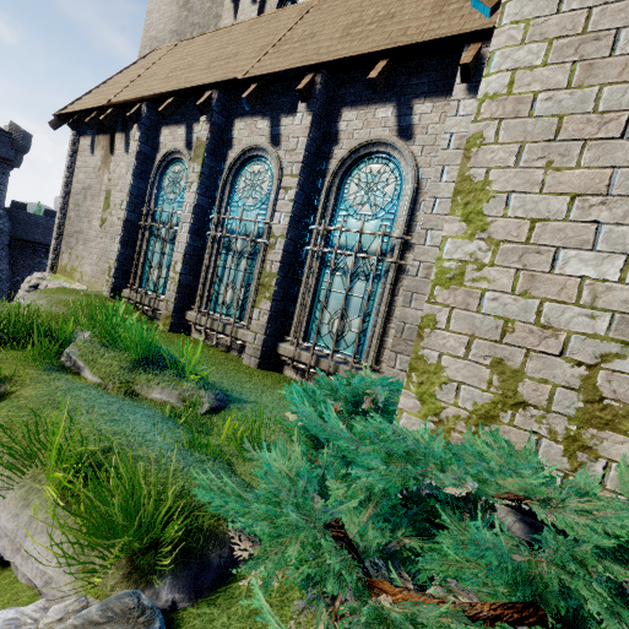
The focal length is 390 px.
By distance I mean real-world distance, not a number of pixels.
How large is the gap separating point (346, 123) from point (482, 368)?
19.9 feet

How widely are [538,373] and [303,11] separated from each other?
10785 millimetres

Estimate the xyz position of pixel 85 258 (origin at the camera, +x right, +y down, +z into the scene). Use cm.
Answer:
(-774, -190, 1287)

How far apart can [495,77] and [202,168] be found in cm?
741

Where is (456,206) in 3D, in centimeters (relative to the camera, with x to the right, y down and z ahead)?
(117, -89, 331)

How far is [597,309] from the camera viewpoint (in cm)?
274

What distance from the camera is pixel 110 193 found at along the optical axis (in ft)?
40.1

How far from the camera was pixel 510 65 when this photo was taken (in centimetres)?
315

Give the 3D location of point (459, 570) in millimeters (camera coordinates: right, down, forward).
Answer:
(668, 1192, 1852)

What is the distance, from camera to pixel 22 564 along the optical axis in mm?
2855

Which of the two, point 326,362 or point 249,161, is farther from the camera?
point 249,161

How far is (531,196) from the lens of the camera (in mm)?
3004

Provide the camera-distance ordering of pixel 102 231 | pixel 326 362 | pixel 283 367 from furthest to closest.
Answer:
pixel 102 231, pixel 283 367, pixel 326 362

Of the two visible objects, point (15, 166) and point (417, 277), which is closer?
point (417, 277)

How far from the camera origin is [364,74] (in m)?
7.39

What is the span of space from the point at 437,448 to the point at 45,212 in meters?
48.9

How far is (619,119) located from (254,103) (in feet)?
23.6

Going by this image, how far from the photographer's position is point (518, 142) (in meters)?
3.08

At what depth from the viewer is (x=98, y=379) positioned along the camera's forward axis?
5.15 metres

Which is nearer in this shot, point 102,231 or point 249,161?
point 249,161

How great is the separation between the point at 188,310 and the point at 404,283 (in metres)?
5.43

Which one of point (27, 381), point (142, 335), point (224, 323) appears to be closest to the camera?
point (27, 381)

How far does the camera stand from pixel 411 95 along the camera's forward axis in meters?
6.84
